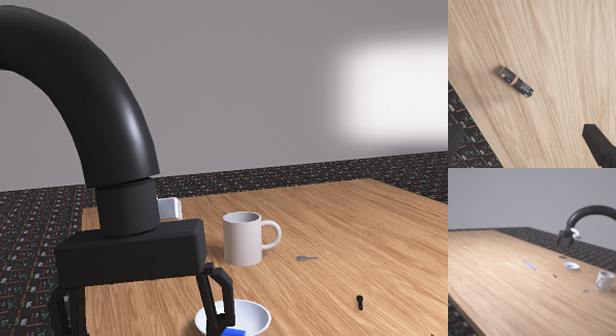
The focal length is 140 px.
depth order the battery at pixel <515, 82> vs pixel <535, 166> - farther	Pixel <535, 166>.
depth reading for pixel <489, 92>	19.4 cm.
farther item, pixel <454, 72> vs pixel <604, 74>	Pixel <604, 74>.
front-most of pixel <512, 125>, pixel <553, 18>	Pixel <553, 18>.
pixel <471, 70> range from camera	17.7 cm.
